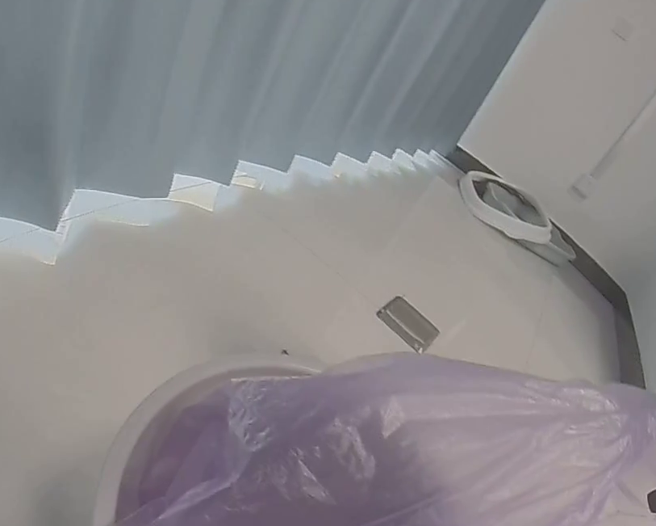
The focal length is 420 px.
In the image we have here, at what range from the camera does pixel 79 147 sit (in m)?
0.611

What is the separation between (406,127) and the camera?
1.530m

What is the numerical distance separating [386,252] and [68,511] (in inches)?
34.74

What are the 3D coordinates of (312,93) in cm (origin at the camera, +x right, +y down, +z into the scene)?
(-2.5, -39.2, 99.5)

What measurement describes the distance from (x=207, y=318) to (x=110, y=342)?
0.508ft

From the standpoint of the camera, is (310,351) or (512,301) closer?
(310,351)

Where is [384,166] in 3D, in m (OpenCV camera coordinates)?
(0.205, -0.348, 1.590)

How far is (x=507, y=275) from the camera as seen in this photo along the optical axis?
137.7 centimetres

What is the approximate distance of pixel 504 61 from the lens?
1.852m

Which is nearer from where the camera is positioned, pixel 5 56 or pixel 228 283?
pixel 5 56

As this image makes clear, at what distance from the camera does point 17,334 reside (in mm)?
441

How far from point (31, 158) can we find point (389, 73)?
95.4cm

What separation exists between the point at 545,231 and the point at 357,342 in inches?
49.99

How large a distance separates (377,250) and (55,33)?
777 millimetres

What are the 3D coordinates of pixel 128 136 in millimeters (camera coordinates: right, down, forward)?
(-311, -224, 657)

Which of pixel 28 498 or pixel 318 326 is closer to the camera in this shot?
pixel 28 498

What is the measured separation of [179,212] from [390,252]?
50.8cm

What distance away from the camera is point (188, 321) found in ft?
1.939

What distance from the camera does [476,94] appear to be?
1.864 meters

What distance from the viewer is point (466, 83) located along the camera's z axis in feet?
5.559

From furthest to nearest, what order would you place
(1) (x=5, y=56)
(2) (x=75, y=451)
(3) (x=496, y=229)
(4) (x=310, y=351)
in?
(3) (x=496, y=229)
(4) (x=310, y=351)
(1) (x=5, y=56)
(2) (x=75, y=451)

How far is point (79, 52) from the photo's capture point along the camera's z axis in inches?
18.19

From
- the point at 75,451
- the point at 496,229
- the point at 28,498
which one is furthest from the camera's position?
the point at 496,229
